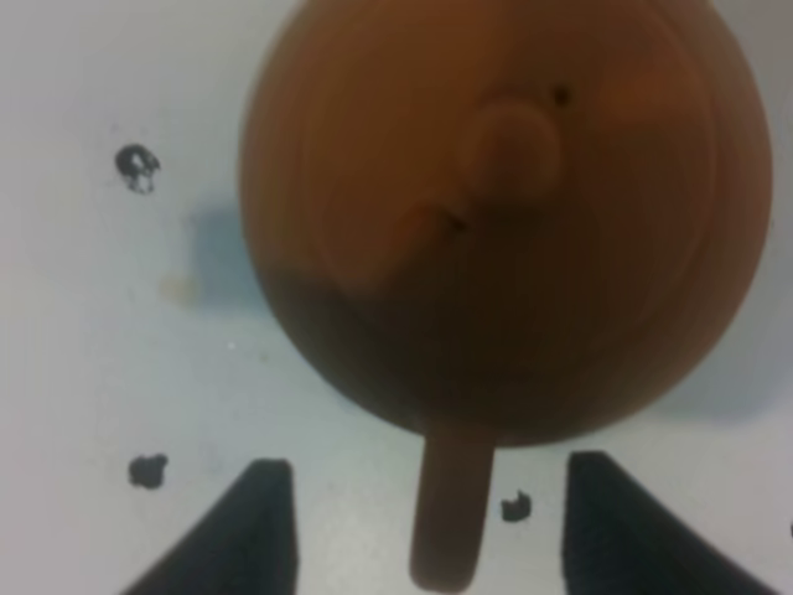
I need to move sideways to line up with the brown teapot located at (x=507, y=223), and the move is 1.1cm right.
